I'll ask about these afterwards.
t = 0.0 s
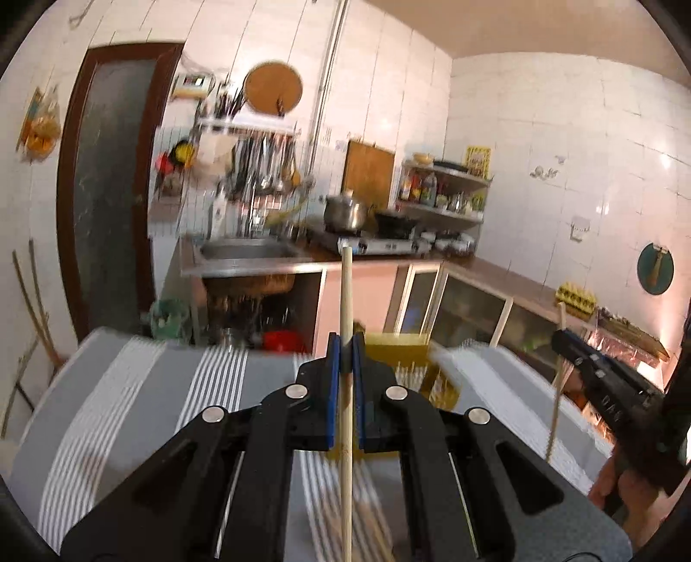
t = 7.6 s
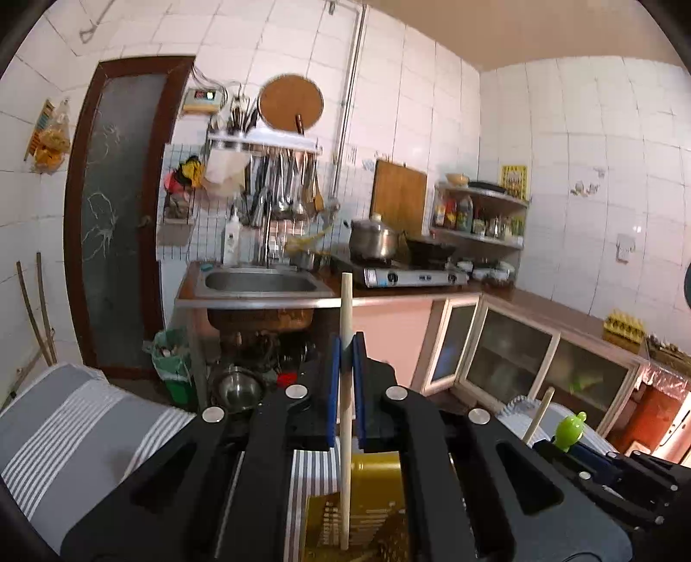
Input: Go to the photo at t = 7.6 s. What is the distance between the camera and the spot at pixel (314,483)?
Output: Around 24.3 centimetres.
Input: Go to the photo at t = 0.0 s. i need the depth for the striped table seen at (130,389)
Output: It's roughly 30.0 centimetres from the lens.
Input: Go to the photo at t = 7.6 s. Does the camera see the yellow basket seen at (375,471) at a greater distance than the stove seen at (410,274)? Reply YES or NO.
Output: NO
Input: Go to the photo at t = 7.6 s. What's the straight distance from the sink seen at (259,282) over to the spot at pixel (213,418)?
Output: 103.6 centimetres
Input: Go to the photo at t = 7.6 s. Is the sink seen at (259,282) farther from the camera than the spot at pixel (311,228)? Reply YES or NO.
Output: NO
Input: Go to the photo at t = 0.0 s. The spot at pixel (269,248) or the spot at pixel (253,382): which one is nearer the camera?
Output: The spot at pixel (253,382), I think.
